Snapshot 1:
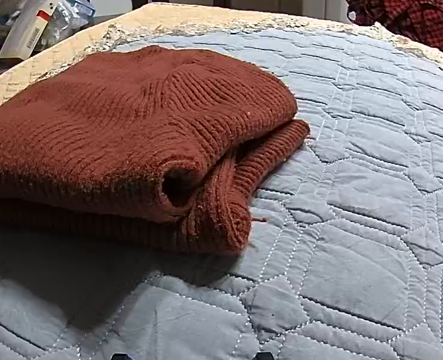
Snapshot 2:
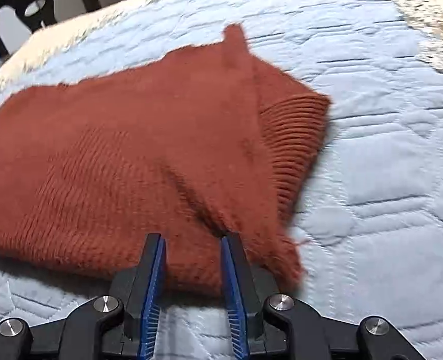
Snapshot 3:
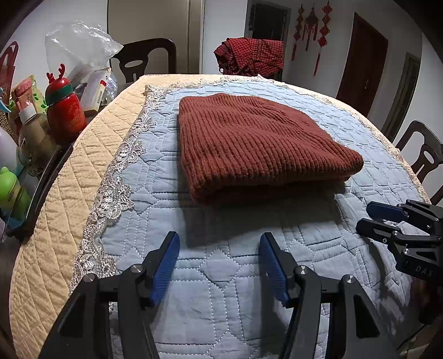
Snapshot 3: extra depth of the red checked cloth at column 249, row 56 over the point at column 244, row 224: 0.781 metres
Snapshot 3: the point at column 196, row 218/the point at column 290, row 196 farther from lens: the point at column 290, row 196
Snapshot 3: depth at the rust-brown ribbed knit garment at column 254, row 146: 0.131 metres
